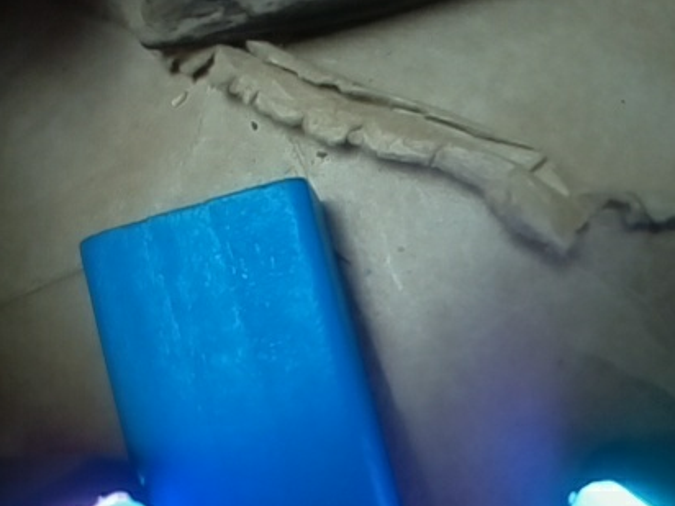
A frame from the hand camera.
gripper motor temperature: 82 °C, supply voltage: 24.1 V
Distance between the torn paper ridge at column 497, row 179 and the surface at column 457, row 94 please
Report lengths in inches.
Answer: 0.6 inches
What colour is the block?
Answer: The block is blue.
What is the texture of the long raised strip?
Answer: Rough, lumpy and cracked
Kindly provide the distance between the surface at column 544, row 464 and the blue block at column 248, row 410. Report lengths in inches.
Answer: 1.8 inches
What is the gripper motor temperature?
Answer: The gripper motor temperature is 82 °C.
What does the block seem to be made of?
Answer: Possibly painted wood or plastic
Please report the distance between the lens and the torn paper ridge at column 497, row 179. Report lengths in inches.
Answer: 3.3 inches
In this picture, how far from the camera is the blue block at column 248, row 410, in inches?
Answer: 2.7 inches
